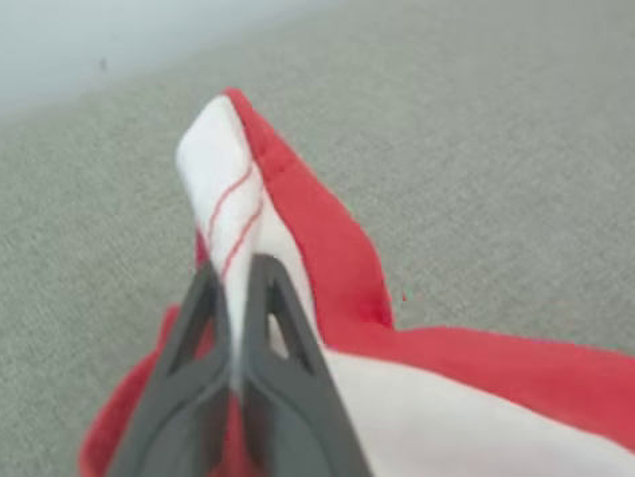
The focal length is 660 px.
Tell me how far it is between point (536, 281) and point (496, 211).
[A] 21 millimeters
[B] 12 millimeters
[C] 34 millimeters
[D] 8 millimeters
[C] 34 millimeters

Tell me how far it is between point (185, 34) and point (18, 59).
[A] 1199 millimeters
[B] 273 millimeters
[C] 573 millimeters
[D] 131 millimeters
[D] 131 millimeters

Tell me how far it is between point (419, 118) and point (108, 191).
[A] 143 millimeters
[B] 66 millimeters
[A] 143 millimeters

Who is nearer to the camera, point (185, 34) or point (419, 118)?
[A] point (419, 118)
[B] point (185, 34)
[A] point (419, 118)

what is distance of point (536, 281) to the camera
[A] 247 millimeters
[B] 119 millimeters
[A] 247 millimeters

